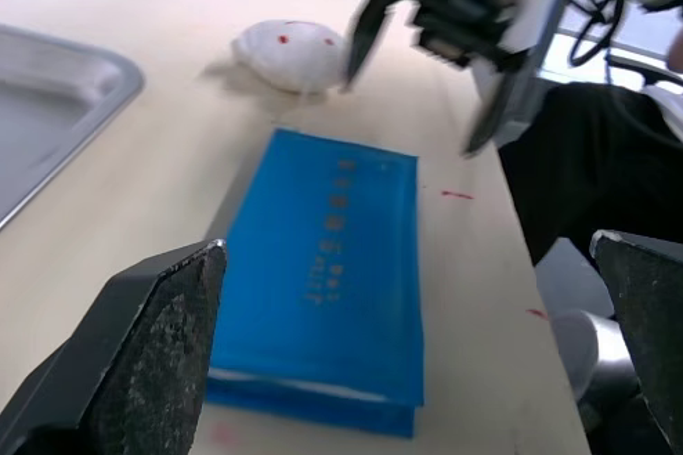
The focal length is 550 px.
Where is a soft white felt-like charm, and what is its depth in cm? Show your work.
Location: (296, 54)
Edges: (288, 21), (288, 90)
Size in the image = 90 - 21 = 69 px
Real size: about 5.0 cm
Distance from the camera = focal length * real size / size in the image = 550 * 5.0 / 69 = 39.9 cm
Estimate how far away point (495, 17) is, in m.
0.300
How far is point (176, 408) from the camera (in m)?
0.076
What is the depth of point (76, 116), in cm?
31.1
